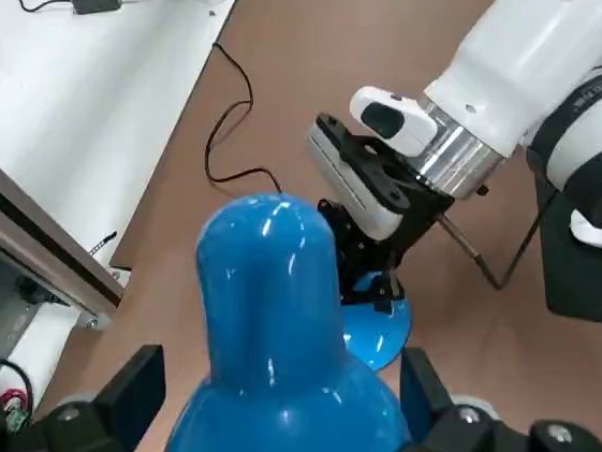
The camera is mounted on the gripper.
> Could you work out the full three-part move from my fingertips to the lampshade at (277,308)?
A: 0.0 inches left; 1.0 inches down; 0.8 inches back B: 0.0 inches left; 1.0 inches up; 0.8 inches back
B
